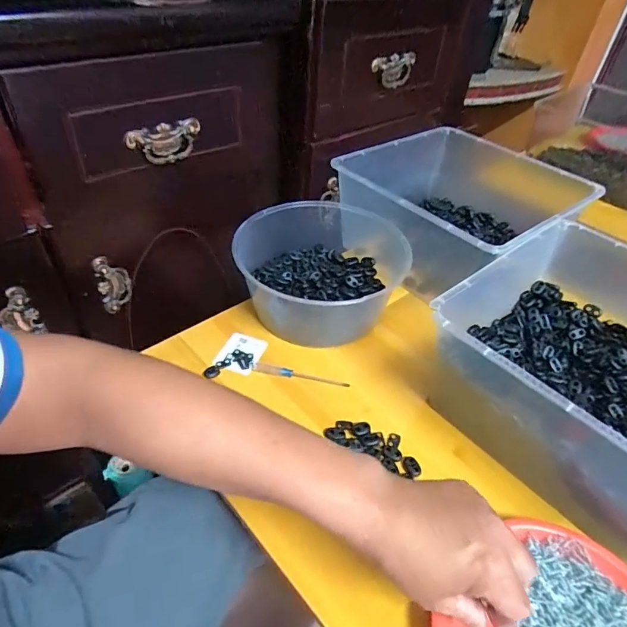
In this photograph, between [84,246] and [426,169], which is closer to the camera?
[84,246]

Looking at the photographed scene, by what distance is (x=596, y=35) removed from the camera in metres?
1.394

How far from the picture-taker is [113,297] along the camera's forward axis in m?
0.603

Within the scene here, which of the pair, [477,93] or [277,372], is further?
[477,93]

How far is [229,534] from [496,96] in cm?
140.4

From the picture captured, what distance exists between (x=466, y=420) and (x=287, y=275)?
0.296 metres

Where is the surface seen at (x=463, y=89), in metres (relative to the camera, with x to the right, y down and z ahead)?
(0.277, -0.415, 0.825)

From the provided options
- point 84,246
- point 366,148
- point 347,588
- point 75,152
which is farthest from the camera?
point 366,148

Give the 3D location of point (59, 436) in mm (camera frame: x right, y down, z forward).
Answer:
(-172, 84, 302)

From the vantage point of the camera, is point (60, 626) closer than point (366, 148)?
Yes

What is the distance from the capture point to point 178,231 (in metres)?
0.633

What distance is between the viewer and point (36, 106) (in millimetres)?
432

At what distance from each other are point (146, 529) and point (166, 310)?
1.123ft

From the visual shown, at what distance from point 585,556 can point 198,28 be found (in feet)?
2.104

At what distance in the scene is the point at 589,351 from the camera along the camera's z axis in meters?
0.565

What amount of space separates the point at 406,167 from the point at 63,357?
2.243ft

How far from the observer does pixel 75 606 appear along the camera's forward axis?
1.340 feet

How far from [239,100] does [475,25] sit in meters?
0.490

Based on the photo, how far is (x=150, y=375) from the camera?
0.318 m

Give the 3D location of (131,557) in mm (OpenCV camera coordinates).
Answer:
(-180, 242, 441)

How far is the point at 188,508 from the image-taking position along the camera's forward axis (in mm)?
467

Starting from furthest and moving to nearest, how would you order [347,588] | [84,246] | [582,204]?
[582,204] → [84,246] → [347,588]

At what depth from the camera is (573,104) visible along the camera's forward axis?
4.189 feet
